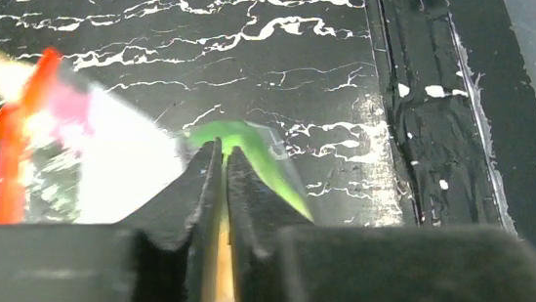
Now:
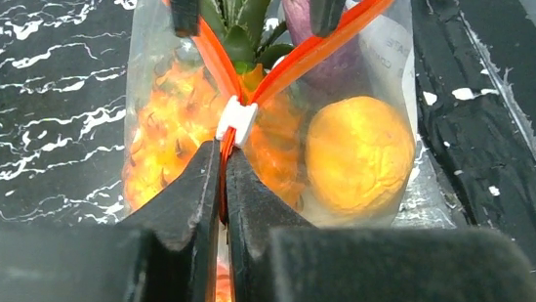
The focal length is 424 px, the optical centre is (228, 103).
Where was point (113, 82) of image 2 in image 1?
[107, 29]
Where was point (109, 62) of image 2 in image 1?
[106, 8]
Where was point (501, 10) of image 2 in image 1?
[488, 17]
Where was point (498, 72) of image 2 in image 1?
[471, 76]
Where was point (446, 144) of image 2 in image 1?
[409, 135]
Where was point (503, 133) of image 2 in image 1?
[463, 133]
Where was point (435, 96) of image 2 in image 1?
[408, 89]
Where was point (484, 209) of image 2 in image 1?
[431, 200]
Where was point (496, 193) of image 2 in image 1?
[445, 186]
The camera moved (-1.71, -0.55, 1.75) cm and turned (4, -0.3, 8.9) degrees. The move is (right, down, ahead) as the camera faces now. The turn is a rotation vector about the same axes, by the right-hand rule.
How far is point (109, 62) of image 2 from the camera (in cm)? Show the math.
Match in image 1: (106, 8)
Lens distortion: small
Corrected for the turn = (106, 8) rotated by (-4, 0.3, -8.9) degrees = (99, 58)
Parallax in x = 99 - 109 = -10 px
Pixels from centre = 99 - 228 = -129 px
Depth = (focal length × move right - pixels from centre × move ahead) / parallax = (424 × (-1.71) - (-129) × 1.75) / (-10) = (-725.04 - (-225.75)) / (-10) = -499.29 / (-10) = 49.9 cm
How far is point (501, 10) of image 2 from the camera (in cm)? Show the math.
Match in image 1: (488, 17)
Lens distortion: small
Corrected for the turn = (488, 17) rotated by (-4, 0.3, -8.9) degrees = (473, 8)
Parallax in x = 473 - 501 = -28 px
Pixels from centre = 473 - 228 = 245 px
Depth = (focal length × move right - pixels from centre × move ahead) / parallax = (424 × (-1.71) - 245 × 1.75) / (-28) = (-725.04 - 428.75) / (-28) = -1153.79 / (-28) = 41.2 cm
